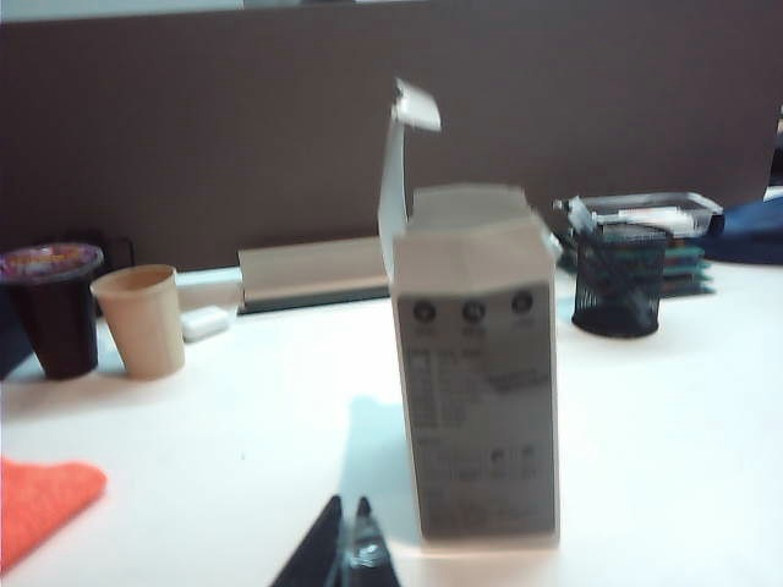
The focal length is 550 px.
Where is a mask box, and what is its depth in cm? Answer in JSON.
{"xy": [485, 366], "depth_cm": 26.7}
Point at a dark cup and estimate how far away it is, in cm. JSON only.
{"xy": [56, 306], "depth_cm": 49.5}
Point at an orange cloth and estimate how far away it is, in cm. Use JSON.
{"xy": [44, 494], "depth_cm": 35.0}
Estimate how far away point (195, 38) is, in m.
0.65
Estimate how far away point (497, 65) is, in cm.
71.2
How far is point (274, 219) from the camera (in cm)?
74.5
